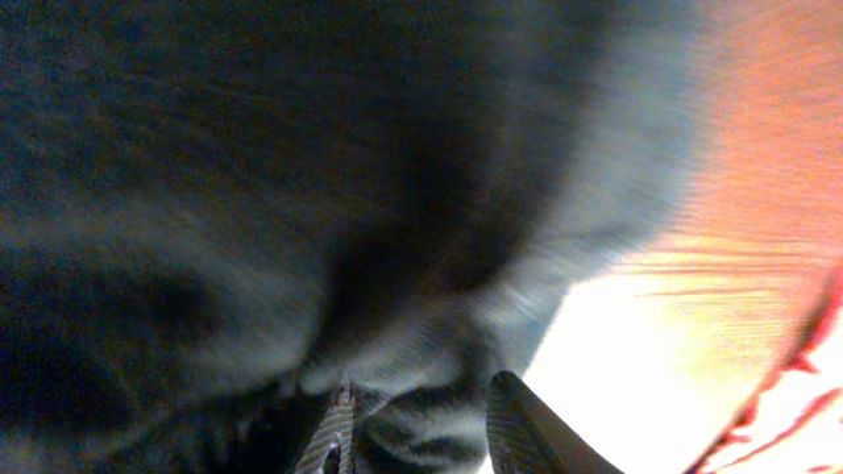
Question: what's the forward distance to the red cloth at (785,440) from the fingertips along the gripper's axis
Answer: 5.1 inches

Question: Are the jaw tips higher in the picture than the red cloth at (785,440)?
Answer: yes

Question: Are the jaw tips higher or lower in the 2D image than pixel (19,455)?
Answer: higher

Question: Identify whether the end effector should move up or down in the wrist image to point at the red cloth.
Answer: down

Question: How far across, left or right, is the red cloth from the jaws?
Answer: 9.5 inches right

